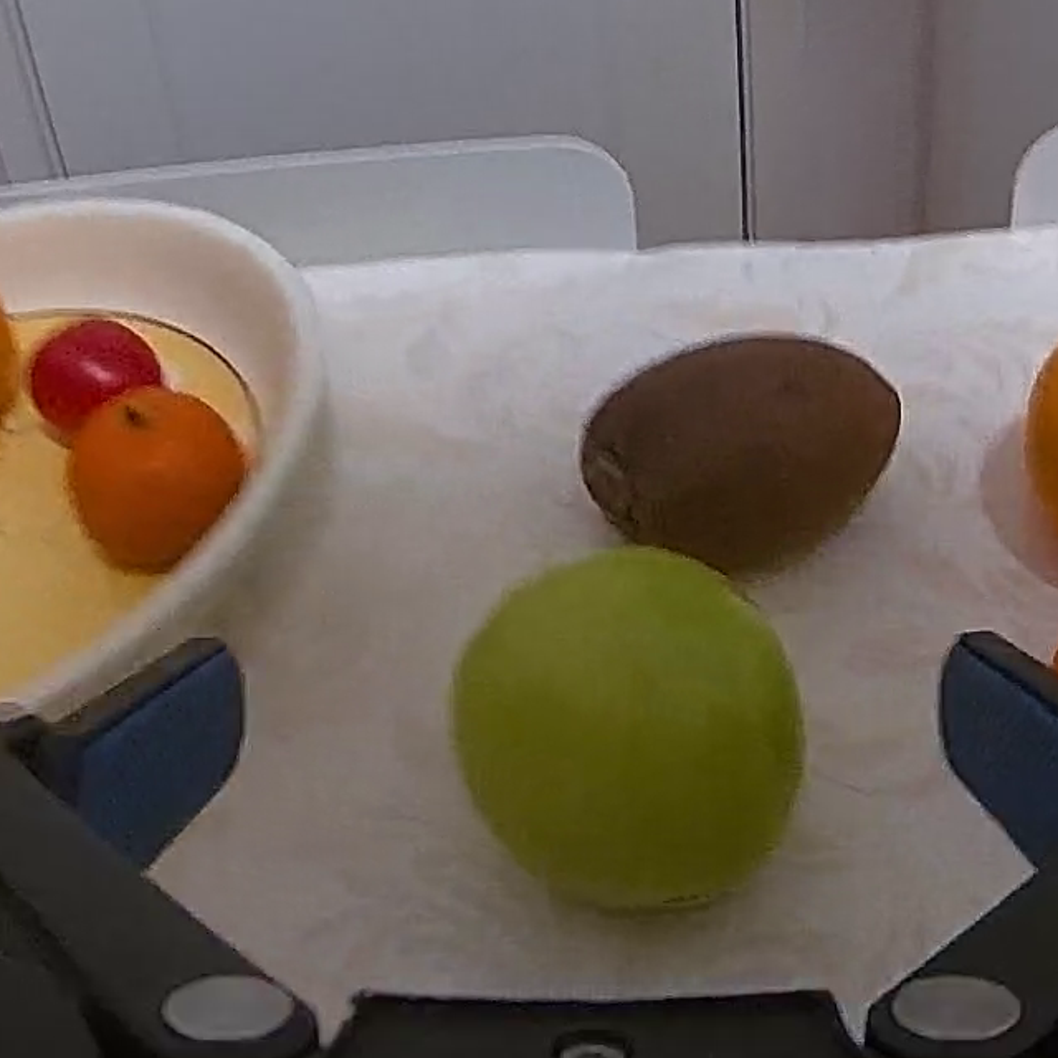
- Hey, can you tell me if the large green apple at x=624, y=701 is wider than 4.3 in?
(A) No
(B) Yes
- A
- which direction does the small red fruit at x=91, y=357 need to be dragged to reach the large green apple, right or left?
(A) right
(B) left
- A
- Left or right: which way does the large green apple travel to reach the white bowl at x=182, y=268 in this shot?
(A) left
(B) right
- A
- From the camera's viewpoint, does the large green apple sit closer or farther than the small red fruit at x=91, y=357?
(A) farther
(B) closer
- B
- Against the large green apple as a reference, what is the depth of the white bowl at x=182, y=268 relative to the camera? Choose farther or closer.
(A) closer
(B) farther
- B
- To put the large green apple at the small red fruit at x=91, y=357, which way in the frame must it move? Choose up or down.
(A) up
(B) down
- A
- For moving the white bowl at x=182, y=268 to the large green apple, state the direction in the image: up or down.
(A) up
(B) down
- B
